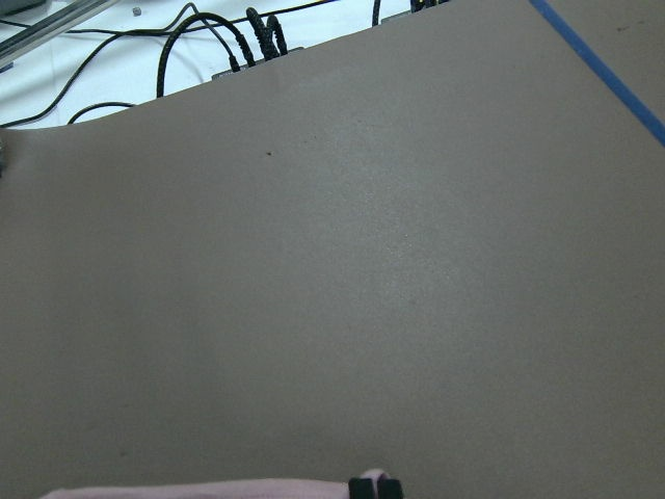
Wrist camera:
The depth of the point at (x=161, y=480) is 209 millimetres.
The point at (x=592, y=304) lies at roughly 233 millimetres from the camera.
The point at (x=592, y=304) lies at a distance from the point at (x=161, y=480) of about 215 millimetres.
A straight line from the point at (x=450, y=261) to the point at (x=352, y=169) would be 80 millimetres long.
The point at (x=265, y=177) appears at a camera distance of 287 millimetres.
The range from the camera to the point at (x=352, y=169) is 284 millimetres.
